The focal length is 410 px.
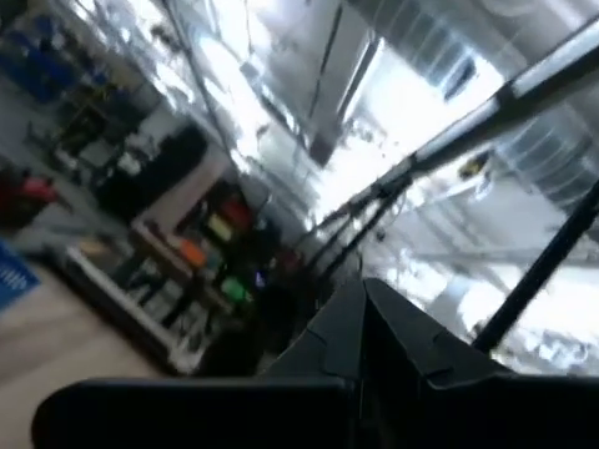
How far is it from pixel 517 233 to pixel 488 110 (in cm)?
216.6

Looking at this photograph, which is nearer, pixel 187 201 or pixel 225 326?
pixel 225 326

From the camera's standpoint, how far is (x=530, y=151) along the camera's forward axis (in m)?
2.50

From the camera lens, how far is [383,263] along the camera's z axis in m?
5.09

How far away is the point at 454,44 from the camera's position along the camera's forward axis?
2.34 meters

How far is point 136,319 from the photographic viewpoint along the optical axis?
80.4cm

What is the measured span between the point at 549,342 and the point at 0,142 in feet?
19.72

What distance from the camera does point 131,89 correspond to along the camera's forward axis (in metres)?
5.41

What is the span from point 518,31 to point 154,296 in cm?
275.4

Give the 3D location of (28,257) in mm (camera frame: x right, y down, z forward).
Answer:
(-449, 55, 700)

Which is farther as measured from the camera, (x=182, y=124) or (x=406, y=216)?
(x=182, y=124)

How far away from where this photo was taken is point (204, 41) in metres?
5.12

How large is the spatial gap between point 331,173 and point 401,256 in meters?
1.39

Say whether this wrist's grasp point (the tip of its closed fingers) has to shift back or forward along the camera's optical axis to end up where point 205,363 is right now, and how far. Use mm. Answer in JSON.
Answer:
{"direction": "forward", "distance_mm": 648}

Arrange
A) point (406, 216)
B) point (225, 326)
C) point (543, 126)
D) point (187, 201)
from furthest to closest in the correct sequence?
point (187, 201), point (406, 216), point (543, 126), point (225, 326)

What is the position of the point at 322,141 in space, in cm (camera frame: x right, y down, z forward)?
(30.2, -105.6, 516.0)

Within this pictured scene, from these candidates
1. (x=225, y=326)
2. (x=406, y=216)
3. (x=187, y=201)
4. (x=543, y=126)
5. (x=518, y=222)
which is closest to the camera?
(x=225, y=326)

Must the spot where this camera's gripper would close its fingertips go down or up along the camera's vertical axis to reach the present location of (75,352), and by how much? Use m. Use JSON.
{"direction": "down", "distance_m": 0.158}

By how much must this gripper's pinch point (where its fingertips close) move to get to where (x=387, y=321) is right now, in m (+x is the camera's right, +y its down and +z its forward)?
(-0.001, -0.001, -0.030)

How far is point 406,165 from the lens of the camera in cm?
316.7

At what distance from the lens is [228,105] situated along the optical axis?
214.15 inches

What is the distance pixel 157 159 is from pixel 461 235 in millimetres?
3913

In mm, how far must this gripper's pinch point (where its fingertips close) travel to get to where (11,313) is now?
595

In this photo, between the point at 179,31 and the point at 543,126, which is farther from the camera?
the point at 179,31

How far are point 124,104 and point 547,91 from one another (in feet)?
16.85

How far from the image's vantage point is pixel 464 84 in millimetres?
2486

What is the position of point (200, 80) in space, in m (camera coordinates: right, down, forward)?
(-1.267, -1.855, 5.312)
